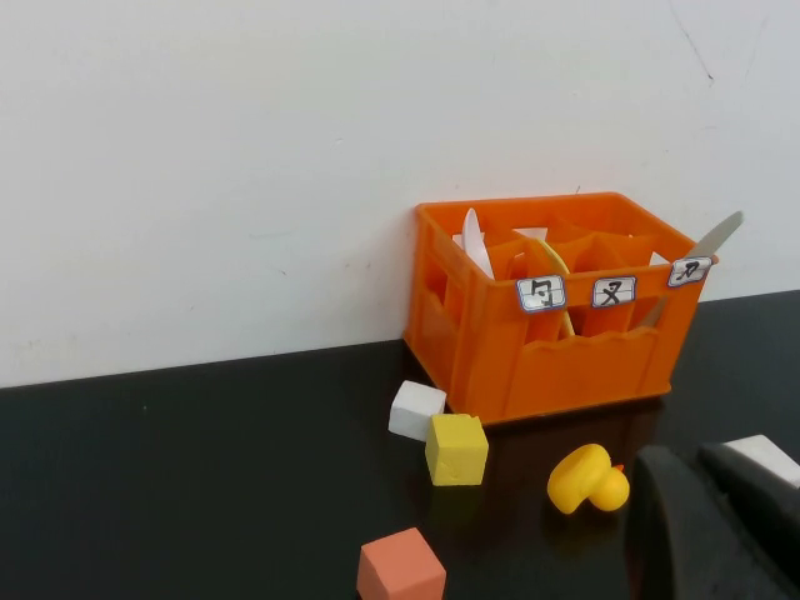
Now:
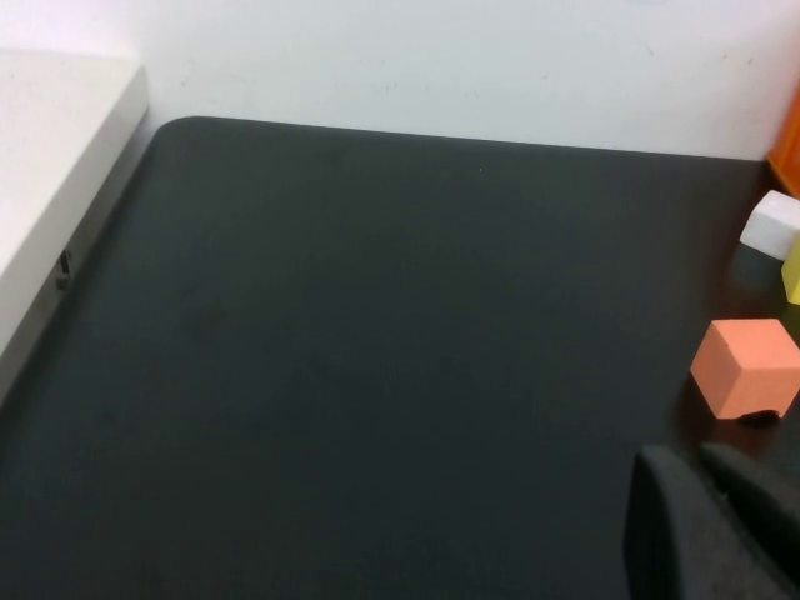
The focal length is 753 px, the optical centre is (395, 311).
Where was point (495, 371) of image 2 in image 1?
out of view
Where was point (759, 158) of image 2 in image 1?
[398, 336]
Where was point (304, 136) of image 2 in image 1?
out of view
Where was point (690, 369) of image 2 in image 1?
[356, 588]
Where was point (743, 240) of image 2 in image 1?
[391, 430]
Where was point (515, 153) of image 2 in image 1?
[180, 378]
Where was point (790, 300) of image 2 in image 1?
[434, 482]
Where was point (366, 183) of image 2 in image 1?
[22, 453]
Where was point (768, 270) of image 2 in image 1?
[415, 450]
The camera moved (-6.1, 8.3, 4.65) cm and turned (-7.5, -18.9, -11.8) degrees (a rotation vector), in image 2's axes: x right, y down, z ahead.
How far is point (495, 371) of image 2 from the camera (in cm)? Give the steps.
Same point in image 1: out of view, so can't triangulate
Estimated depth ≈ 41.1 cm
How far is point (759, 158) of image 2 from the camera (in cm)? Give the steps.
Same point in image 1: (398, 336)
Lens distortion: small
Without the rotation = (398, 336) rotated by (7.5, 18.9, 11.8) degrees = (660, 263)
Disparity in y = 263 − 158 = 105 px
Pixels from centre = 263 − 311 = -48 px
Depth = (focal length × move down − pixels from centre × move ahead) ÷ disparity = (753 × 8.3 − (-48) × 4.65) ÷ 105 = (6249.9 − (-223.2)) ÷ 105 = 6473.1 ÷ 105 = 61.6 cm
